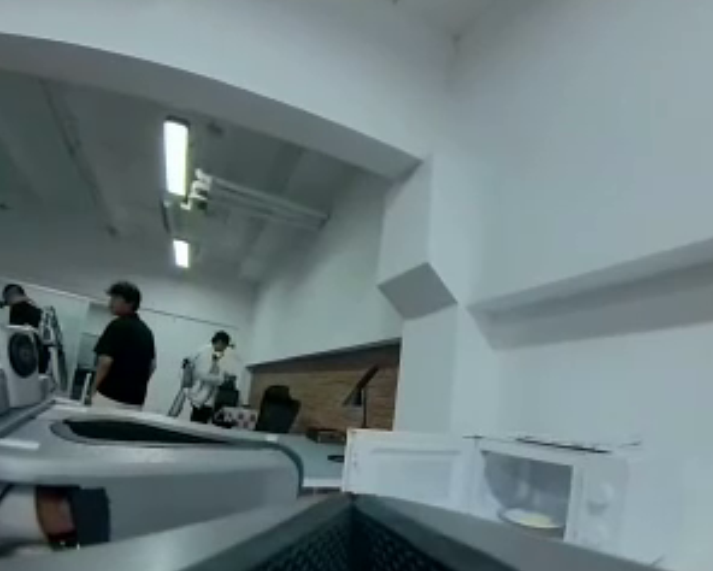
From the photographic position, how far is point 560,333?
3.669ft

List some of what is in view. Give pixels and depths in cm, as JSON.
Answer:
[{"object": "microwave", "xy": [555, 487], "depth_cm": 87.5}]

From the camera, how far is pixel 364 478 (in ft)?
2.49

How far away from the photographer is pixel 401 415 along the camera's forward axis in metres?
1.52

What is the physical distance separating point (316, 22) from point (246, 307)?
494.4 cm

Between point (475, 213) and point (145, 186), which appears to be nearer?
point (475, 213)

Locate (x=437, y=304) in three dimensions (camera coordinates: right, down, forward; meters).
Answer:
(0.330, 0.077, 1.465)

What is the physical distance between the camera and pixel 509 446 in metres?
0.79

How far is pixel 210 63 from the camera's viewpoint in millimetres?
1279

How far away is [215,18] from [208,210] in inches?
113.94

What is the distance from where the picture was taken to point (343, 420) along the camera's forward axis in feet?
8.25

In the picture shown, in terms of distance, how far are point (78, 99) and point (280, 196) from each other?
7.366 ft

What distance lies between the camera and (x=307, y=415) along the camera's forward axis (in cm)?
319.8

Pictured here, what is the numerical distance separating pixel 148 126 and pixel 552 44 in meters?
3.49

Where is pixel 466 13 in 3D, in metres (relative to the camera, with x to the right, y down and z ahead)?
(0.594, -1.538, 1.767)

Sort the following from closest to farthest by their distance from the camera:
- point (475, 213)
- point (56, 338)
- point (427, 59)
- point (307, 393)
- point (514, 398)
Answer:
point (514, 398), point (475, 213), point (427, 59), point (56, 338), point (307, 393)

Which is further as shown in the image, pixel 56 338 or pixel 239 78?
pixel 56 338

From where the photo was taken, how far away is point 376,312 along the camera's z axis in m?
2.15
